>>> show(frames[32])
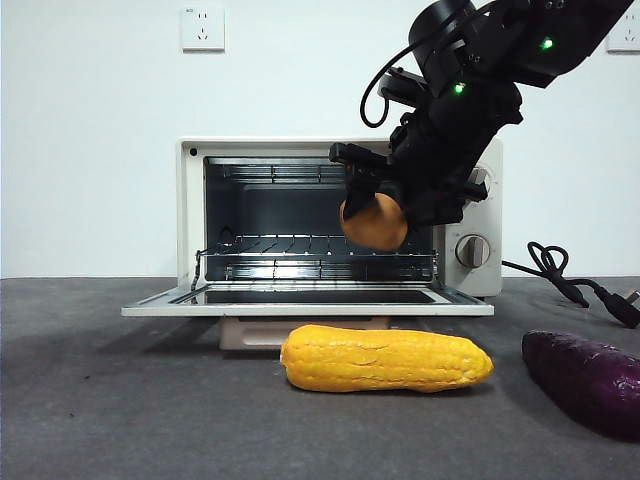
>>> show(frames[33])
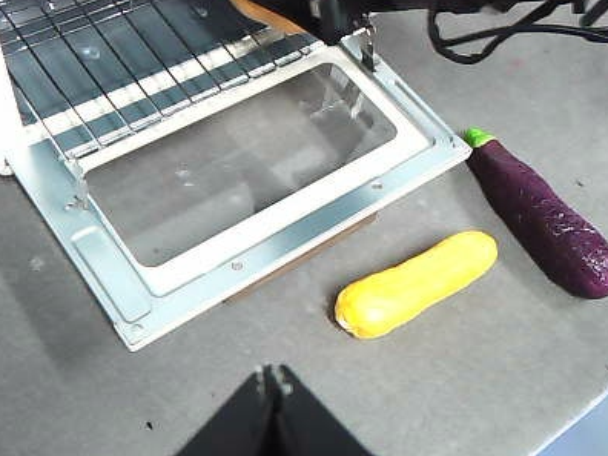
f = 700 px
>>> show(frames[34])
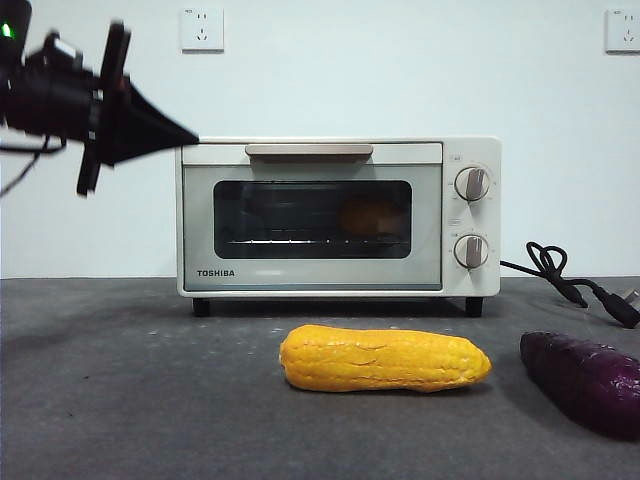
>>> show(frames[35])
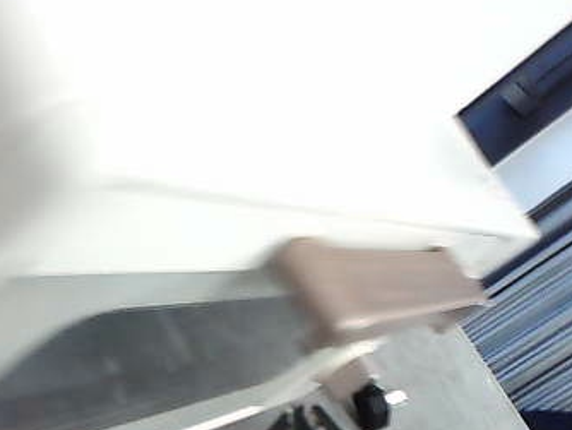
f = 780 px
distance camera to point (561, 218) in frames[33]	20 in
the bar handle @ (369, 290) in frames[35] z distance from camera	8 in
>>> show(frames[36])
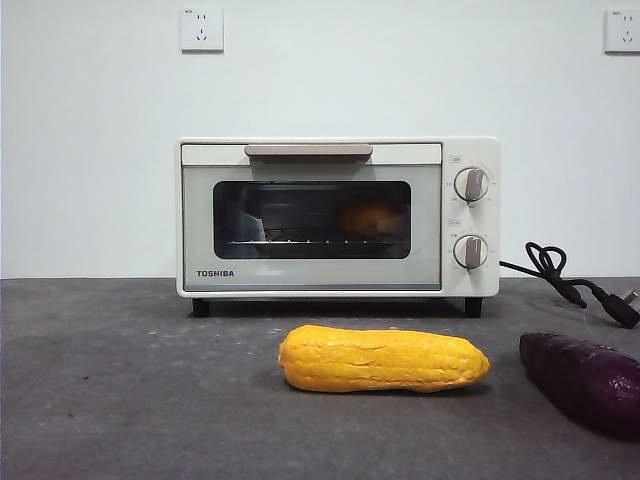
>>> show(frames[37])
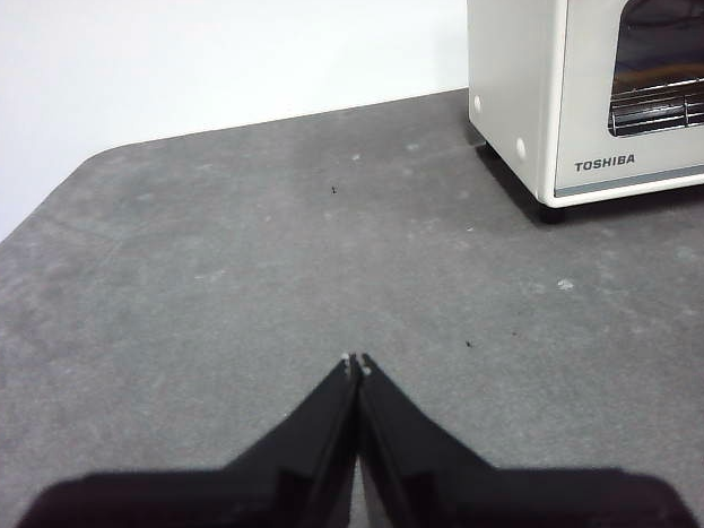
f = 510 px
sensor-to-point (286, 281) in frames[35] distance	8 in
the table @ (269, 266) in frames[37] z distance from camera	16 in
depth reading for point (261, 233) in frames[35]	7 in
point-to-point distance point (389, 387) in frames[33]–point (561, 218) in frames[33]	7 in
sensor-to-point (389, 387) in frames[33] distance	18 in
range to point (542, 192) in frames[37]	14 in
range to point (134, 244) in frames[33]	19 in
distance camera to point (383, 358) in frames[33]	19 in
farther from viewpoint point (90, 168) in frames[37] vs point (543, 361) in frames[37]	point (90, 168) in frames[37]
